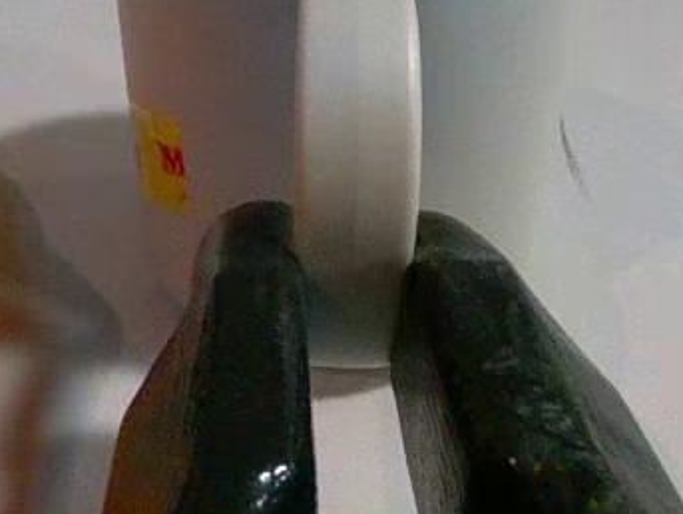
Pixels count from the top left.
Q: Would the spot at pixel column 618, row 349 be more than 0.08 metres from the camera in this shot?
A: Yes
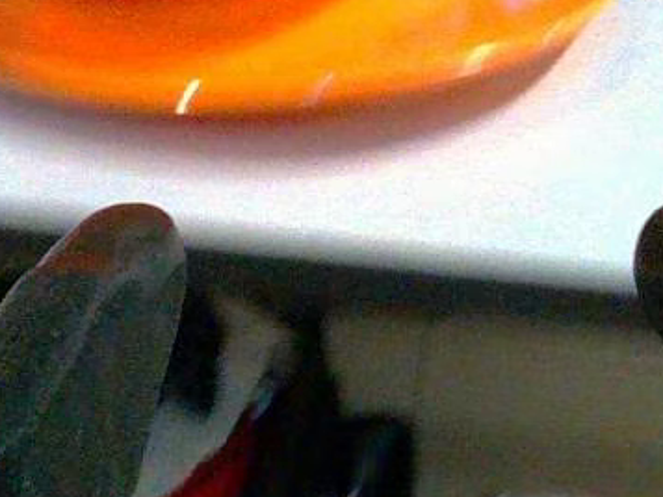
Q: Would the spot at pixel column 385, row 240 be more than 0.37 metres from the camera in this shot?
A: No
